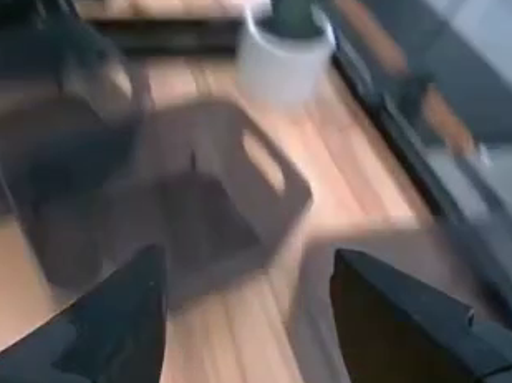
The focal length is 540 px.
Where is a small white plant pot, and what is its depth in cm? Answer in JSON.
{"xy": [284, 63], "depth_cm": 53.4}
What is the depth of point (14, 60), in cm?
48.9
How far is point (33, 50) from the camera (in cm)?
49.5
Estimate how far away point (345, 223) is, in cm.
47.8
